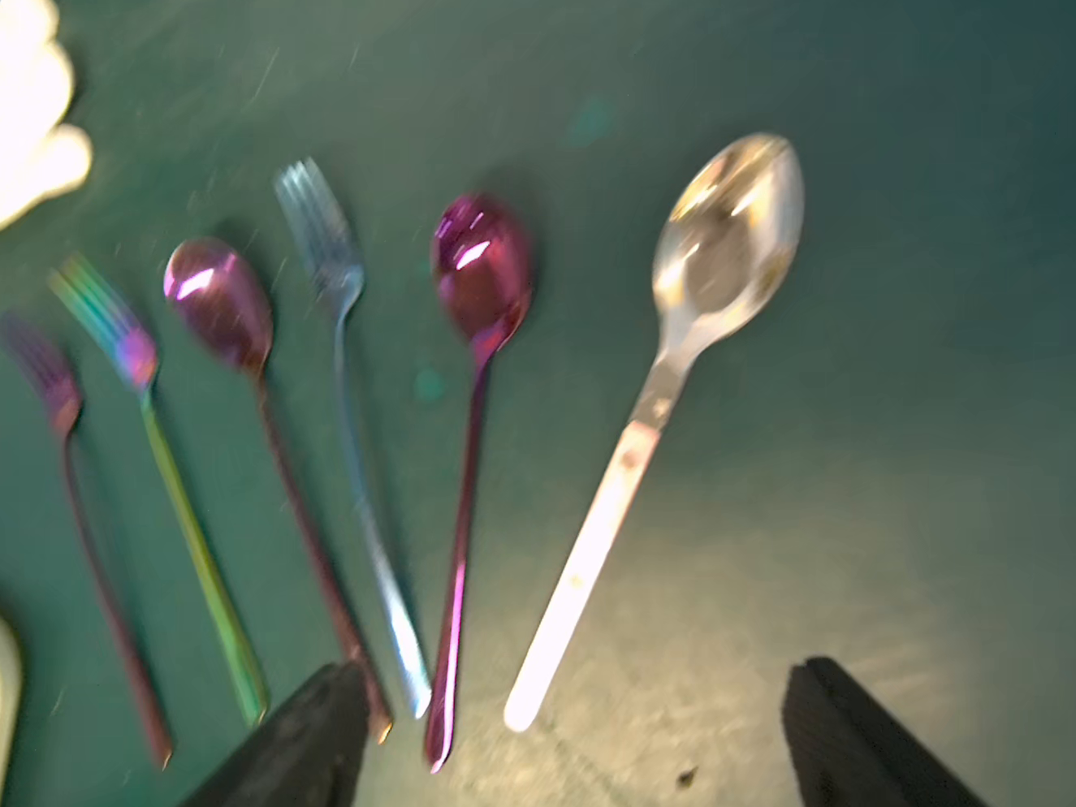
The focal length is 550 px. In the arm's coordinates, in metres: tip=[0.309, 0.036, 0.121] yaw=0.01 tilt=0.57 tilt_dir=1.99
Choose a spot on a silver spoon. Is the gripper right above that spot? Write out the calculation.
Silver spoon: at (722, 252)
Where the gripper would land: (652, 573)
Error right in the picture ≈ 0.025 m
Error up in the picture ≈ 0.105 m
Picture right, in the arm's axes = (cos(yaw), sin(yaw)) = (cos(0.01), sin(0.01)) = (1.000, 0.010)
Picture up, in the arm's axes = (-sin(yaw), cos(yaw)) = (-0.010, 1.000)
Move = error right × picture right + error up × picture up = 0.025 × (1.000, 0.010) + 0.105 × (-0.010, 1.000) = (0.024, 0.105) m
Target = tip + move = (0.309, 0.036) + (0.024, 0.105) = (0.333, 0.141) m
Distance to move = √(0.024² + 0.105²) = 0.108 m
Lined up (within 0.02 m)? 0.108 ≥ 0.02, so no
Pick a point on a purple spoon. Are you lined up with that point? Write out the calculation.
Purple spoon: at (221, 302)
Where the gripper would land: (652, 573)
Error right in the picture ≈ -0.184 m
Error up in the picture ≈ 0.101 m
Picture right, in the arm's axes = (cos(yaw), sin(yaw)) = (cos(0.01), sin(0.01)) = (1.000, 0.010)
Picture up, in the arm's axes = (-sin(yaw), cos(yaw)) = (-0.010, 1.000)
Move = error right × picture right + error up × picture up = -0.184 × (1.000, 0.010) + 0.101 × (-0.010, 1.000) = (-0.185, 0.099) m
Target = tip + move = (0.309, 0.036) + (-0.185, 0.099) = (0.124, 0.135) m
Distance to move = √((-0.185)² + 0.099²) = 0.210 m
Lined up (within 0.02 m)? 0.210 ≥ 0.02, so no
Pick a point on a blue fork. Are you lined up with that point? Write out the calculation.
Blue fork: at (326, 241)
Where the gripper would land: (652, 573)
Error right in the picture ≈ -0.141 m
Error up in the picture ≈ 0.126 m
Picture right, in the arm's axes = (cos(yaw), sin(yaw)) = (cos(0.01), sin(0.01)) = (1.000, 0.010)
Picture up, in the arm's axes = (-sin(yaw), cos(yaw)) = (-0.010, 1.000)
Move = error right × picture right + error up × picture up = -0.141 × (1.000, 0.010) + 0.126 × (-0.010, 1.000) = (-0.142, 0.125) m
Target = tip + move = (0.309, 0.036) + (-0.142, 0.125) = (0.167, 0.161) m
Distance to move = √((-0.142)² + 0.125²) = 0.189 m
Lined up (within 0.02 m)? 0.189 ≥ 0.02, so no
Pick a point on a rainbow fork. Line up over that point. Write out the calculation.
Rainbow fork: at (111, 326)
Where the gripper would land: (652, 573)
Error right in the picture ≈ -0.263 m
Error up in the picture ≈ 0.097 m
Picture right, in the arm's axes = (cos(yaw), sin(yaw)) = (cos(0.01), sin(0.01)) = (1.000, 0.010)
Picture up, in the arm's axes = (-sin(yaw), cos(yaw)) = (-0.010, 1.000)
Move = error right × picture right + error up × picture up = -0.263 × (1.000, 0.010) + 0.097 × (-0.010, 1.000) = (-0.264, 0.094) m
Target = tip + move = (0.309, 0.036) + (-0.264, 0.094) = (0.045, 0.130) m
Distance to move = √((-0.264)² + 0.094²) = 0.280 m
Lined up before moving (within 0.02 m)? 0.280 ≥ 0.02, so no
